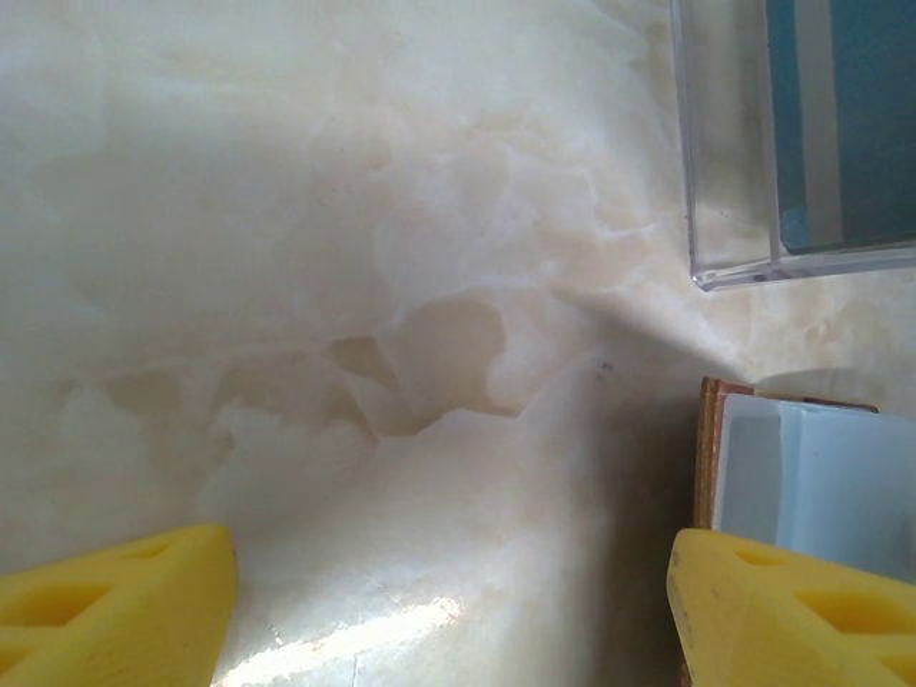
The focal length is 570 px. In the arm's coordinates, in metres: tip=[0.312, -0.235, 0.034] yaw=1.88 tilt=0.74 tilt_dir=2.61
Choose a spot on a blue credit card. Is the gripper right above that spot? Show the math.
Blue credit card: at (840, 56)
Where the gripper would land: (392, 522)
Offset right in the picture ≈ 0.078 m
Offset up in the picture ≈ 0.096 m
Picture right, in the arm's axes = (cos(yaw), sin(yaw)) = (cos(1.88), sin(1.88)) = (-0.304, 0.953)
Picture up, in the arm's axes = (-sin(yaw), cos(yaw)) = (-0.953, -0.304)
Move = offset right × picture right + offset up × picture up = 0.078 × (-0.304, 0.953) + 0.096 × (-0.953, -0.304) = (-0.115, 0.045) m
Target = tip + move = (0.312, -0.235) + (-0.115, 0.045) = (0.197, -0.190) m
Distance to move = √((-0.115)² + 0.045²) = 0.123 m
Lined up (within 0.02 m)? 0.123 ≥ 0.02, so no
